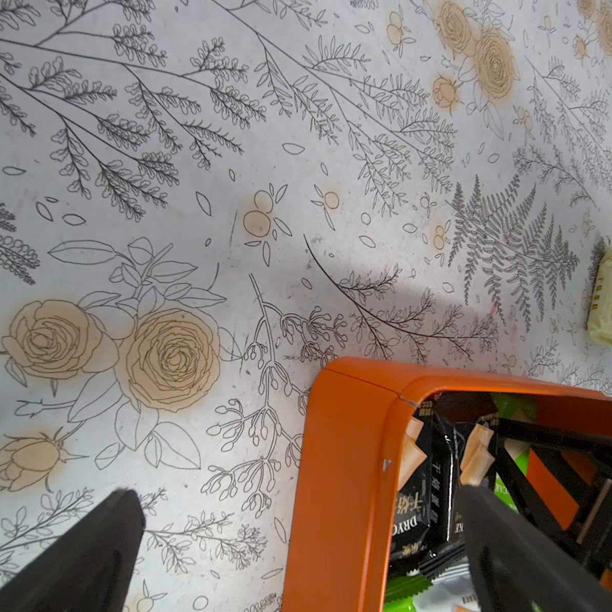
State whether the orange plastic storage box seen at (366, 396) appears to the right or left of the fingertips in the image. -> right
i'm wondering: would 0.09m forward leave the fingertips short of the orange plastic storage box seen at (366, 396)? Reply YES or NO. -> NO
